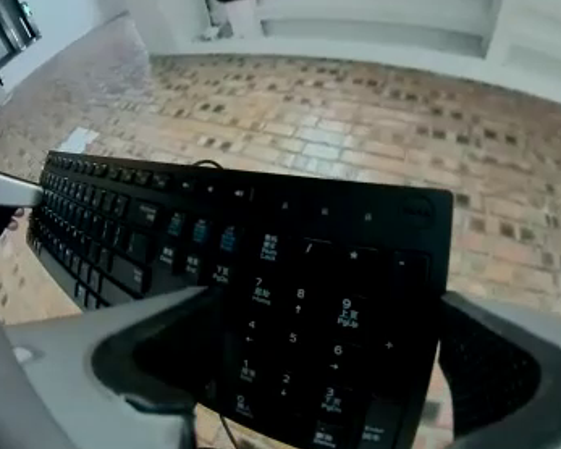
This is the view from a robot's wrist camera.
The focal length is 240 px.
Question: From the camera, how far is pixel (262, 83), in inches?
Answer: 37.7 in

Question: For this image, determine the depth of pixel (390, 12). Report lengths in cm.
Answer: 94.6 cm

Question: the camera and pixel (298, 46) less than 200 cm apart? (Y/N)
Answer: Y

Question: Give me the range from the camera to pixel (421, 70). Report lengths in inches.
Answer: 31.7 in

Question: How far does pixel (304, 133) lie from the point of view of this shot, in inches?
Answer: 29.5 in

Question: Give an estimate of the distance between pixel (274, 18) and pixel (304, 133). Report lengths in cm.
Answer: 122.3 cm

